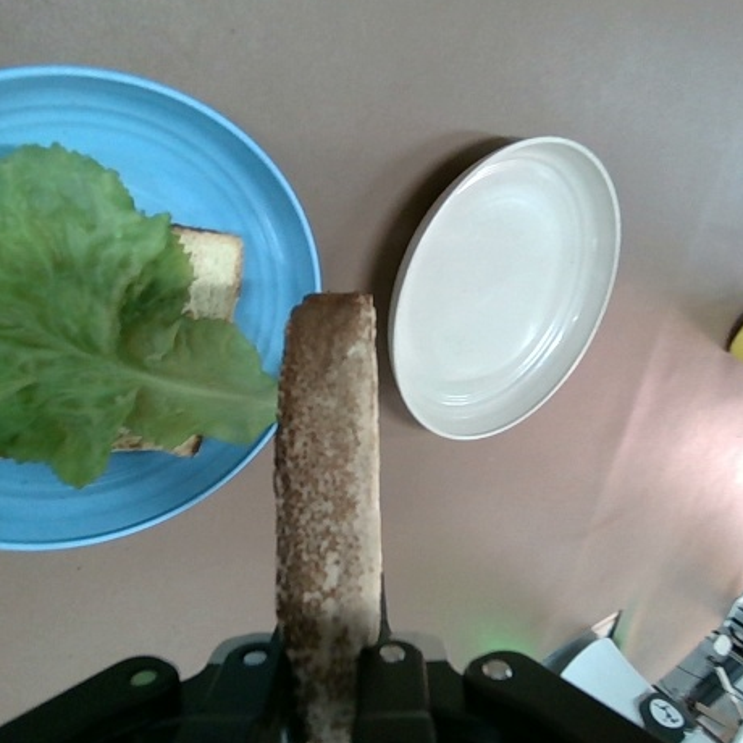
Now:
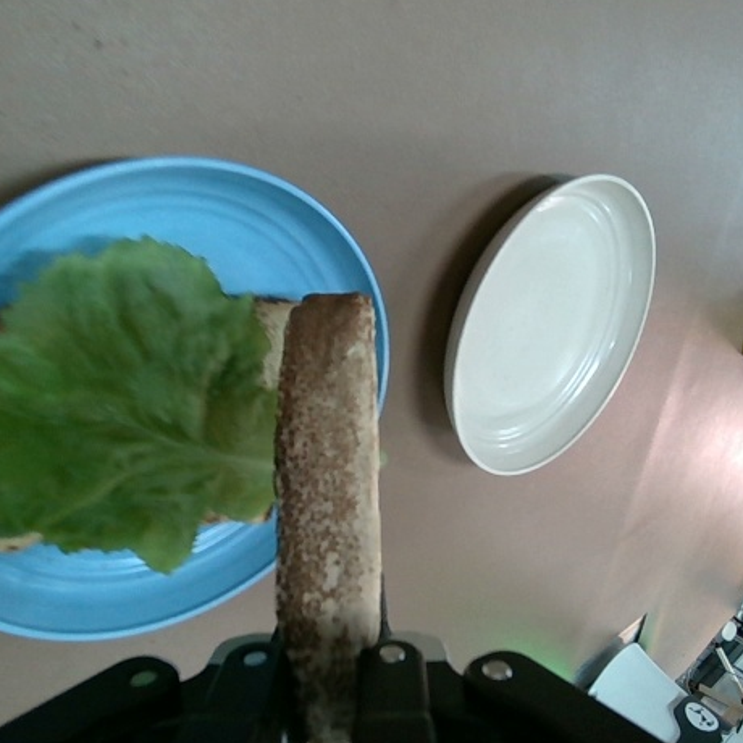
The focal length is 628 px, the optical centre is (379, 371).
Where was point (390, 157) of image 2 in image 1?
[331, 100]
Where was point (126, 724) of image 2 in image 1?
on the gripper
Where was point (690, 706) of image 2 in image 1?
[655, 702]
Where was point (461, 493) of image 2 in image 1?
[412, 457]
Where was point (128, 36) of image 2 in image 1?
out of view
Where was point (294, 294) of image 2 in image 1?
[226, 228]
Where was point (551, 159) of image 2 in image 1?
[509, 121]
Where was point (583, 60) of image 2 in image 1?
[544, 22]
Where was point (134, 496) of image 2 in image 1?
[43, 405]
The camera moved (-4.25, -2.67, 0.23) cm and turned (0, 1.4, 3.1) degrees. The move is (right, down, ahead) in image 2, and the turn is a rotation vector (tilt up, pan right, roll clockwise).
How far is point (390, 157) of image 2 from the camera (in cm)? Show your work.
Same point in image 1: (331, 100)
Lens distortion: small
Without the rotation = (331, 100) rotated by (0, -1.4, -3.1) degrees = (301, 103)
Disparity in x = 301 - 390 = -89 px
Pixels from centre = 301 - 379 = -78 px
Depth = (focal length * move right - pixels from centre * move ahead) / disparity = (628 * (-4.25) - (-78) * 0.23) / (-89) = (-2669 - (-17.94)) / (-89) = -2651.06 / (-89) = 29.8 cm
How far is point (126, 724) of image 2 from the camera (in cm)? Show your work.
Same point in image 1: it moves with the camera, so can't triangulate
Estimated depth ≈ 10.0 cm
